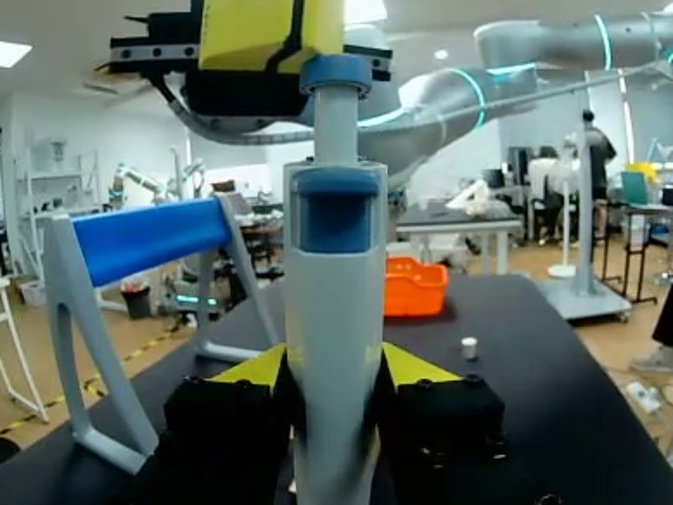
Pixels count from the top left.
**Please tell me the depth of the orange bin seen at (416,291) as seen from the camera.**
It's about 69.5 cm away.

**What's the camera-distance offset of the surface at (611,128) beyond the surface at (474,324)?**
By about 384.8 cm.

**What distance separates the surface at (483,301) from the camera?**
Looks like 74.2 cm.

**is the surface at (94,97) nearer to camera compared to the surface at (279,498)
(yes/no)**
No

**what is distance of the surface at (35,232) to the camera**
Its depth is about 320.0 cm.

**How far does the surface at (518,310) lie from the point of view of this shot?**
I'd estimate 66.7 cm.

